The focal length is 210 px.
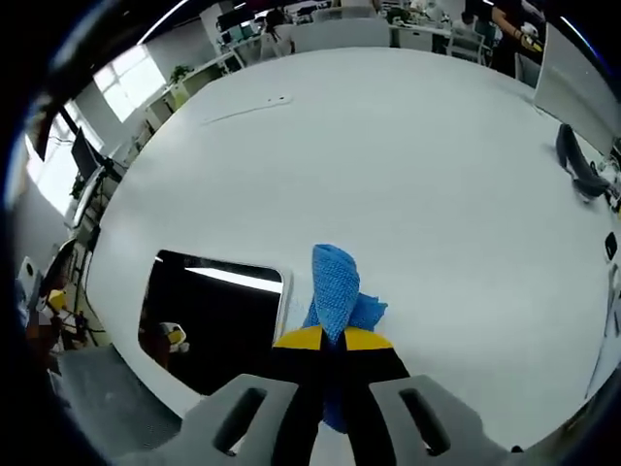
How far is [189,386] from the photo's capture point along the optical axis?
0.144 metres

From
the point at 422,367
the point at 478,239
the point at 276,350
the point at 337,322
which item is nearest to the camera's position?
the point at 276,350

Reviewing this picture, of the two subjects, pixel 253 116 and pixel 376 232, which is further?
pixel 253 116

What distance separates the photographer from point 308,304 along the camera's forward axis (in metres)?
0.176

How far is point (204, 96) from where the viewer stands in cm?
64.2

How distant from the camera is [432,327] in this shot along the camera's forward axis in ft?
0.475

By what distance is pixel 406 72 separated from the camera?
394 mm

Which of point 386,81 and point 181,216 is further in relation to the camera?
point 386,81

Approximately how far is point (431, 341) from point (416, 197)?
14.8 cm

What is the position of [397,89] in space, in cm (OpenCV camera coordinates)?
(16.2, -31.7, 33.7)

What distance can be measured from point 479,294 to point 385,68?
0.605 metres

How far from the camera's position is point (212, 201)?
10.47 inches

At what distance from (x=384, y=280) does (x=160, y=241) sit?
33.1 cm

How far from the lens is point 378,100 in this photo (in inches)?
12.61

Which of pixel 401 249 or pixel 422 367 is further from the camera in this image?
pixel 401 249

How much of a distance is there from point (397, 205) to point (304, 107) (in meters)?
0.289

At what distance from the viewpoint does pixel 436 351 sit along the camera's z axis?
0.439ft

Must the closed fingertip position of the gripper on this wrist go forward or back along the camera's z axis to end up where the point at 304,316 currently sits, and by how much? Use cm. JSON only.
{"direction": "forward", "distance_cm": 4.3}

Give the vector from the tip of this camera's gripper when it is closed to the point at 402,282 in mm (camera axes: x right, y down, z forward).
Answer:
(59, -15, 42)

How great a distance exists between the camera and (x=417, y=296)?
160 millimetres

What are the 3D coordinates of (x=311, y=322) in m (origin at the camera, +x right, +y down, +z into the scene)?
(-0.006, 0.050, 0.112)

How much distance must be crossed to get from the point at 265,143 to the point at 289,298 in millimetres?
256

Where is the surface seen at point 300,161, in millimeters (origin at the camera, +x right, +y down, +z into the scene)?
(-31, -102, 265)

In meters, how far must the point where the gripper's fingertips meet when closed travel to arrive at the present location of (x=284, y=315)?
0.067

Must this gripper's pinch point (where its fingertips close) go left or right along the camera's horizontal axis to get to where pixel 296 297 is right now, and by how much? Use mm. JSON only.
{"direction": "left", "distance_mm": 35}

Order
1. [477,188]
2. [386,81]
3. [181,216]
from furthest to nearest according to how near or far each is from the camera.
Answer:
[386,81], [181,216], [477,188]

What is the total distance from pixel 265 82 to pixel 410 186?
0.600m
